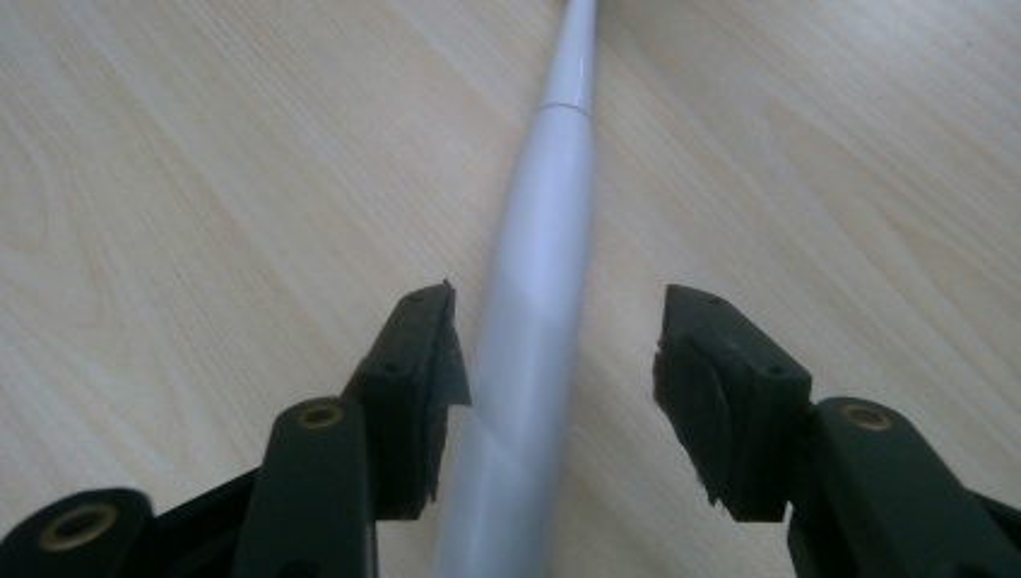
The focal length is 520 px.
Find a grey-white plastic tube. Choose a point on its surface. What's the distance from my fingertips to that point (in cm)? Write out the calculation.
Where the fingertips would meet: pixel (550, 328), depth: about 11.2 cm
Grey-white plastic tube: pixel (502, 492), depth: about 11.5 cm
Forward = object depth - fingertip depth = 11.5 - 11.2 = 0.3 cm
Right of the fingertips: about -1.0 cm
Down from the fingertips: about 3.6 cm
Total distance = sqrt(forward^2 + right^2 + down^2) = sqrt(0.3^2 + (-1.0)^2 + 3.6^2) = 3.7 cm
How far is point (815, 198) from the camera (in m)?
0.156
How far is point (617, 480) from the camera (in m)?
0.138
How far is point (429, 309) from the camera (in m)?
0.090
